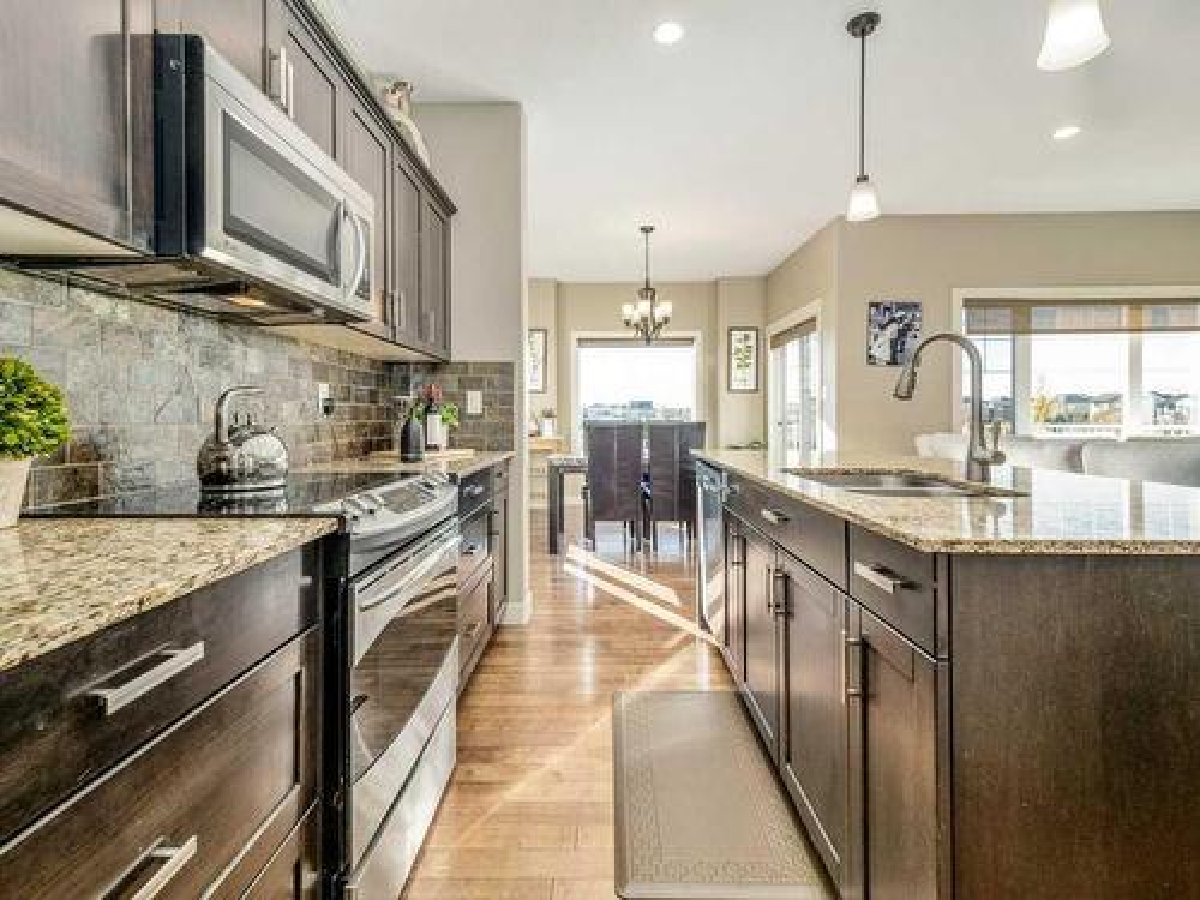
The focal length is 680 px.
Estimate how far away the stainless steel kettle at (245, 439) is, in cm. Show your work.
Opposite edges: (242, 384), (242, 496)
True span ≈ 24.0 cm
Span in the image = 496 - 384 = 112 px
Distance = focal length * true span / span in the image = 680 * 24.0 / 112 = 145.7 cm
